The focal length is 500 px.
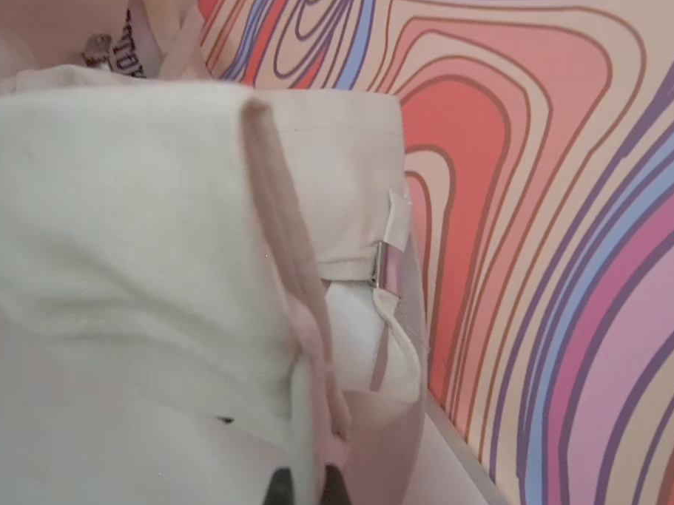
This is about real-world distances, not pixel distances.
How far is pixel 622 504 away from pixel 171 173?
328mm

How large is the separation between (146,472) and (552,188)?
10.52 inches

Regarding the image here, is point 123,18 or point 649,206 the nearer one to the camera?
point 649,206

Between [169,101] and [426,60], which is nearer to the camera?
[169,101]

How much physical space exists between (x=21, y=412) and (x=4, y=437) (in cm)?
1.1

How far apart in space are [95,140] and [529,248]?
294 mm

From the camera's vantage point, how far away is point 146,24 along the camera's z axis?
36.9 cm

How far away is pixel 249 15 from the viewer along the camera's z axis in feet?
1.569

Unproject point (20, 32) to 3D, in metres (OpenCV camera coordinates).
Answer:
(-0.188, -0.122, 0.276)

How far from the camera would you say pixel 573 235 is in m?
0.308

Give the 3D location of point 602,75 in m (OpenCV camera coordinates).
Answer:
(0.153, -0.097, 0.289)

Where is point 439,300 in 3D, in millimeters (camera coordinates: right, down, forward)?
(73, 31, 371)

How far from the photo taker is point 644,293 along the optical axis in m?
0.288

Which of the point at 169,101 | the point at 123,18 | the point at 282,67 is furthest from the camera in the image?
the point at 282,67

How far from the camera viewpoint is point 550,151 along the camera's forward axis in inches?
12.28

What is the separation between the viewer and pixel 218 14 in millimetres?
511

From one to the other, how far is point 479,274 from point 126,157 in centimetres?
30.0

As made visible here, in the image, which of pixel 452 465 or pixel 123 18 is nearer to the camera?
pixel 452 465

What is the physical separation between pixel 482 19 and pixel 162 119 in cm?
31.1

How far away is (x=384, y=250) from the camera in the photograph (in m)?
0.255

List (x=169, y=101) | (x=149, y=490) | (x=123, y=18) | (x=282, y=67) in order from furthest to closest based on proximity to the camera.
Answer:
(x=282, y=67) → (x=123, y=18) → (x=149, y=490) → (x=169, y=101)

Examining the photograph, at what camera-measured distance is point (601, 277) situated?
0.988 ft

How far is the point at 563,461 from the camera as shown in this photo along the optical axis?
324 mm
